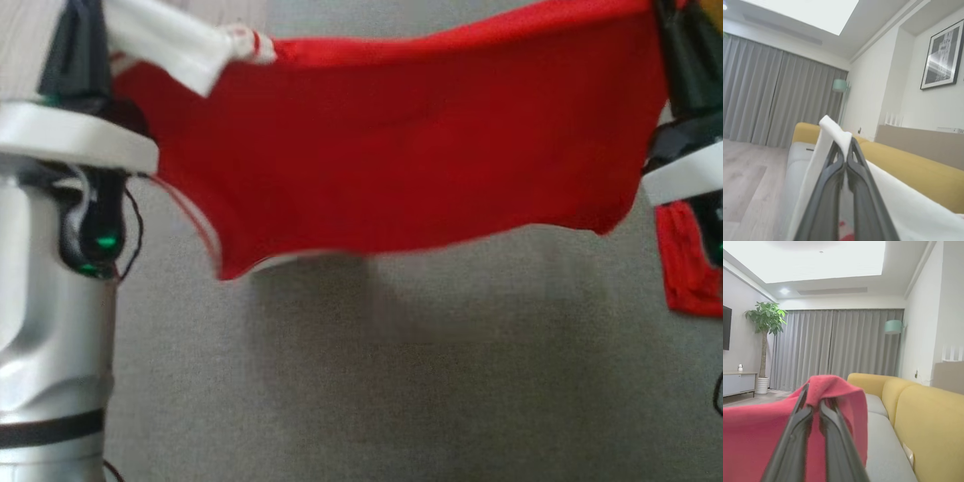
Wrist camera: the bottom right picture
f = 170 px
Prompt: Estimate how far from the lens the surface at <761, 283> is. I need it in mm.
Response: 3310

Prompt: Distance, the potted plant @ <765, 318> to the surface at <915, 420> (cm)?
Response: 317.8

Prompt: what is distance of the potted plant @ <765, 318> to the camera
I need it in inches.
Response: 125.1

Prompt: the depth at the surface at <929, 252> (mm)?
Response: 2296

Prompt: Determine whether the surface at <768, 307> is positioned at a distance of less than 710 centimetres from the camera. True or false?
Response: true

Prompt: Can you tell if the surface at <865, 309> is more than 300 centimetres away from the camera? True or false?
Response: true

